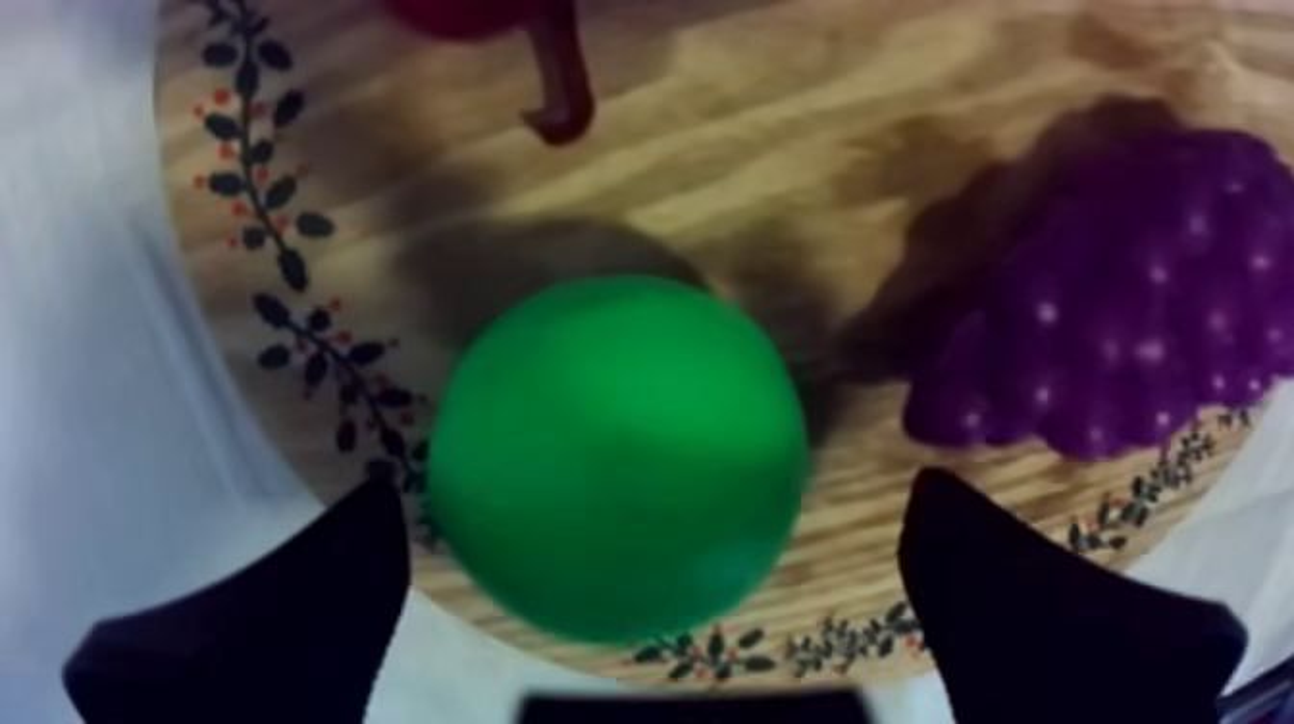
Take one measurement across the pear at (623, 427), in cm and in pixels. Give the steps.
True size ≈ 7.4 cm
Edges: (592, 643), (645, 277)
Size in pixels = √((645 - 592)² + (643 - 277)²) = 370 px
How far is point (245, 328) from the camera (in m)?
0.16
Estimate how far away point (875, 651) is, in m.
0.21
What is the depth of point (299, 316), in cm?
15.7
